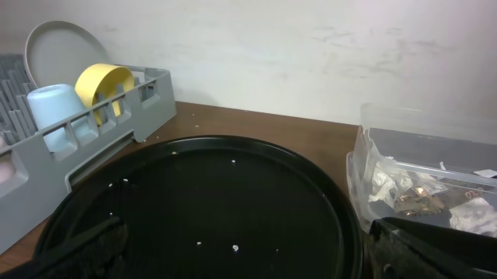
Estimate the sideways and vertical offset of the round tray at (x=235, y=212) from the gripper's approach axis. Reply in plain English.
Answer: You'd move 0.6 inches left and 6.1 inches down.
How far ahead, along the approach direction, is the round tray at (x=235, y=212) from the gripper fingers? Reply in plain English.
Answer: The round tray at (x=235, y=212) is 7.4 inches ahead.
